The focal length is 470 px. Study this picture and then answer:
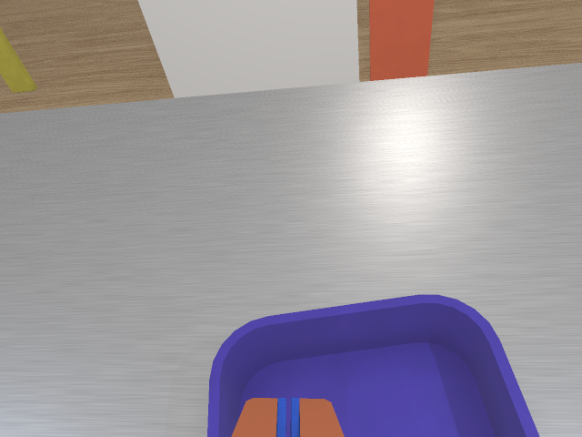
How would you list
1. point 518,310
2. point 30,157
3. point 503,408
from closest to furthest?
point 503,408, point 518,310, point 30,157

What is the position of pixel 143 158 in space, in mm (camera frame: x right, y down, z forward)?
(-194, -78, 621)

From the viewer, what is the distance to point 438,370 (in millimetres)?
381

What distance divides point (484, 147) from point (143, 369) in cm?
43.5

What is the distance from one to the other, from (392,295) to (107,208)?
34.9 centimetres

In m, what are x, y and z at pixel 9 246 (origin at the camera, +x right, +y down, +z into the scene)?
(-0.325, 0.032, 0.547)

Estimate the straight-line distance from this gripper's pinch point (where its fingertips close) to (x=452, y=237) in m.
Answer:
0.399

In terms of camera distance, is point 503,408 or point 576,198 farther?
point 576,198

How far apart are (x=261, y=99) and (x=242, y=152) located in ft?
0.372

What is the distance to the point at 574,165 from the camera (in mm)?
511

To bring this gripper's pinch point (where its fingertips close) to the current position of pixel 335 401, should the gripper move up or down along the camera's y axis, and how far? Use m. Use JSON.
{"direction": "down", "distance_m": 0.104}

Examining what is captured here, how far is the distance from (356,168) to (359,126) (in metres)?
0.080

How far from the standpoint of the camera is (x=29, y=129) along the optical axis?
0.704 meters

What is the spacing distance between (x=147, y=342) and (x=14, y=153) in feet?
1.327

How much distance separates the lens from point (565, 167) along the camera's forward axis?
1.676 ft

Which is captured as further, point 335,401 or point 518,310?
point 518,310

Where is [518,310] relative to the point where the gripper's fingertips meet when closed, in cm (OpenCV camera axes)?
(19.7, 3.8, 30.3)

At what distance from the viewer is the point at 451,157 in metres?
0.544

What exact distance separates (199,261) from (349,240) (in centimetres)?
15.7

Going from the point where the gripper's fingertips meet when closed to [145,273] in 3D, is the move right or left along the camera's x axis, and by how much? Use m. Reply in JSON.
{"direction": "left", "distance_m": 0.152}

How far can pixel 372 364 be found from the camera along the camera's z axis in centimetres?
39.2

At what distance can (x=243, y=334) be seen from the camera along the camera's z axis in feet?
1.166

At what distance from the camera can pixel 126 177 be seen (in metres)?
0.600

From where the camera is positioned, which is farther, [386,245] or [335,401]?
[386,245]

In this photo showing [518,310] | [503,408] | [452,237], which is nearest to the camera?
[503,408]

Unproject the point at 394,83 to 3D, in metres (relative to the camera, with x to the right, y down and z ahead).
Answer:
(0.143, -0.187, 0.656)

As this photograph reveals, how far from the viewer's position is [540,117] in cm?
56.8
